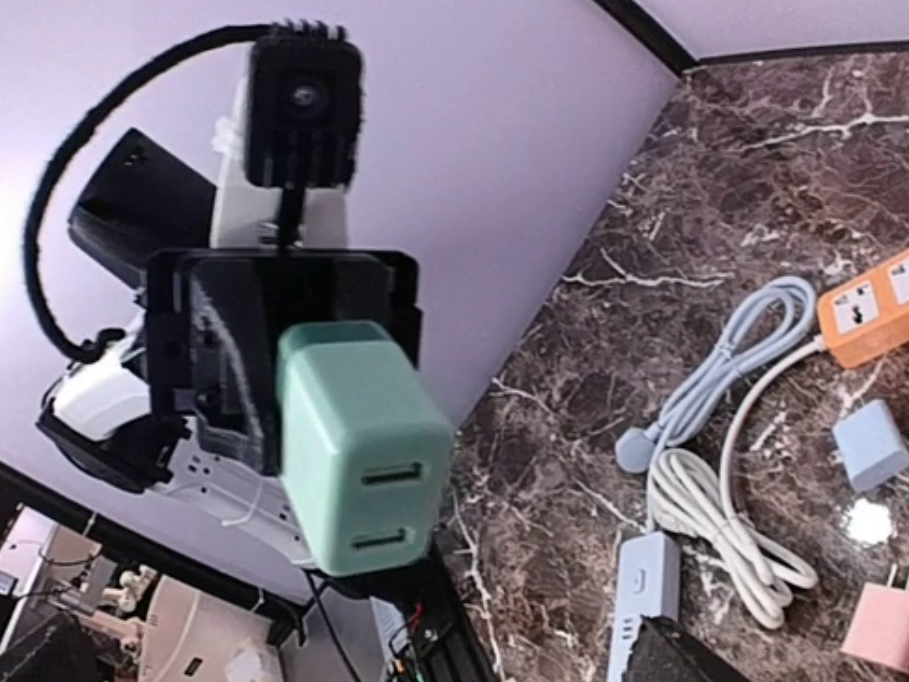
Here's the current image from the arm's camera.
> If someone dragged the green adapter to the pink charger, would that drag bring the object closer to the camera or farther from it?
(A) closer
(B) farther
B
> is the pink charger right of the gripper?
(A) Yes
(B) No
A
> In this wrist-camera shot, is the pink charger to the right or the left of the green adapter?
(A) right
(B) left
A
